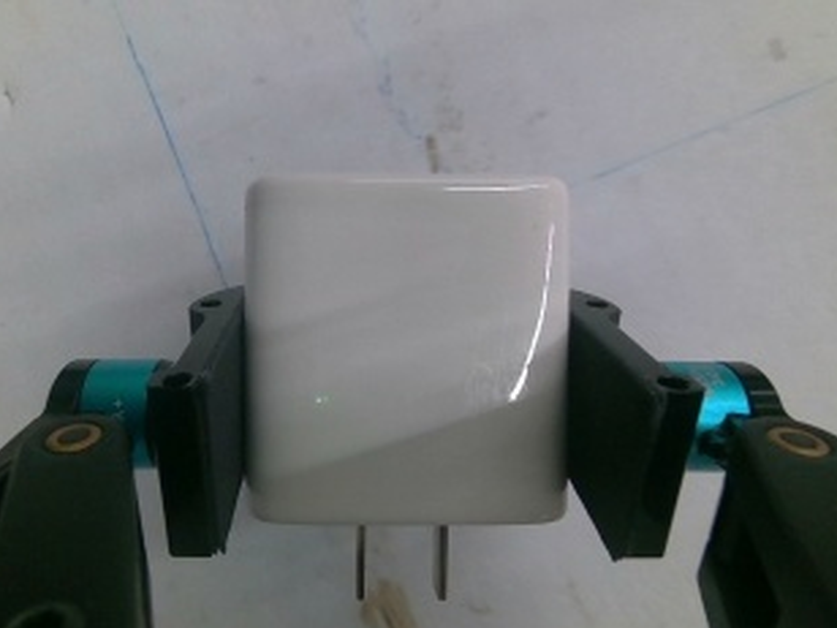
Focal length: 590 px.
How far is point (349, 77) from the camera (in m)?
0.141
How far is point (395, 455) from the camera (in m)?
0.089
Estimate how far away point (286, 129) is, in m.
0.141
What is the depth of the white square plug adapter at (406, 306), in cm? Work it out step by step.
Physical size ≈ 5.2 cm
Endpoints: (406, 180), (406, 523)
Size in the image = 523 − 180 = 343 px
Distance = focal length × physical size / size in the image = 590 × 5.2 / 343 = 8.9 cm
